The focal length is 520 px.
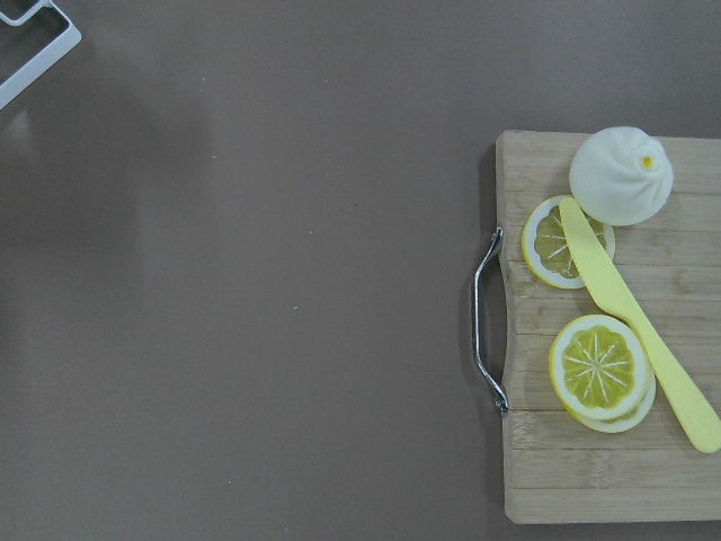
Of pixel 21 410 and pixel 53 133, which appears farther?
pixel 53 133

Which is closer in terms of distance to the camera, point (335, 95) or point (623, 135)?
point (623, 135)

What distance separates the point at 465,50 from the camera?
1.147 ft

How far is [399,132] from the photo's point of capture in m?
0.339

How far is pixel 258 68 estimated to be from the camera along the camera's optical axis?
338 mm

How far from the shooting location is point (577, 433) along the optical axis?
304 mm

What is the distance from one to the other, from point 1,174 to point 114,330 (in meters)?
0.120

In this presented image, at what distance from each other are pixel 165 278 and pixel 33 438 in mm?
116

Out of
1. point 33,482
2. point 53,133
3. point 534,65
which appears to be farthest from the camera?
point 534,65

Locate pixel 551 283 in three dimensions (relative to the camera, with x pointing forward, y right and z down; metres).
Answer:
(0.314, 0.114, 0.006)

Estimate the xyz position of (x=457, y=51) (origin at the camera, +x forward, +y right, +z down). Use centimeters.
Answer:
(34.9, 6.5, -14.8)

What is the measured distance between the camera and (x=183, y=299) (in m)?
0.314

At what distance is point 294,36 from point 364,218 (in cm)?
12.9

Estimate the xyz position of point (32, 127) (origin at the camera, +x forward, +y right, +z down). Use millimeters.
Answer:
(323, -203, -90)

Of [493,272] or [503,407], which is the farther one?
[493,272]

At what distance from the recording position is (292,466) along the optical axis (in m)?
0.305

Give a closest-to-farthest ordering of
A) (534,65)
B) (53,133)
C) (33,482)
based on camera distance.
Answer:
(33,482) → (53,133) → (534,65)

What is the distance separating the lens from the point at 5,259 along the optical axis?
0.311 metres

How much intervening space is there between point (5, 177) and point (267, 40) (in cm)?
18.3

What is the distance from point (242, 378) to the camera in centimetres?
31.0

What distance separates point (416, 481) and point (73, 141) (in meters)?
0.293

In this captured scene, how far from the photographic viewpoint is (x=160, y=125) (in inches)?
12.93

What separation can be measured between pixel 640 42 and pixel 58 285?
41.0cm
